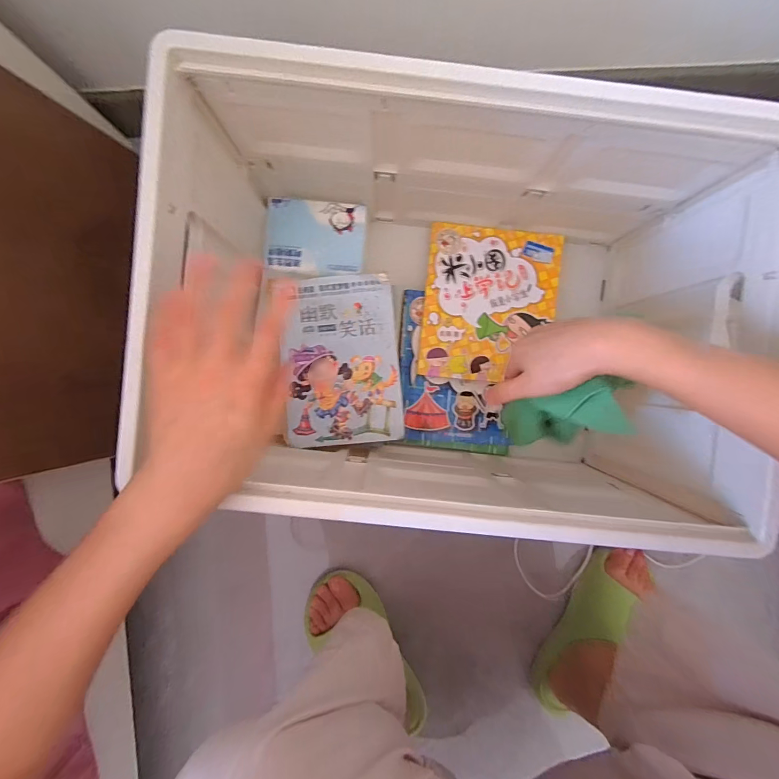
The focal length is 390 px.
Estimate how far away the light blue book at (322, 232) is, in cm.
49.9
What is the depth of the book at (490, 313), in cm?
53.4
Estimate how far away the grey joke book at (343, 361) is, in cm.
47.5
